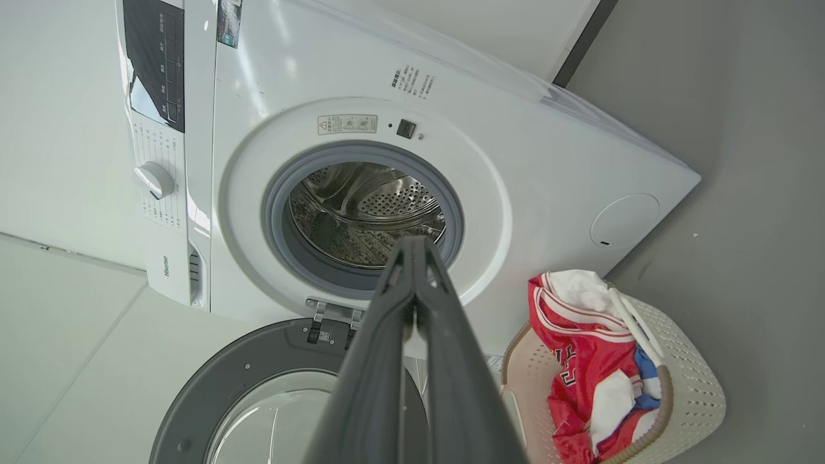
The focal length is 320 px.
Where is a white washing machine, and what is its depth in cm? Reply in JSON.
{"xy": [336, 134], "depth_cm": 44.4}
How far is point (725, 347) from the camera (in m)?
0.416
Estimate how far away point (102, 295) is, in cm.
121.5
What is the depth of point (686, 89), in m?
0.574
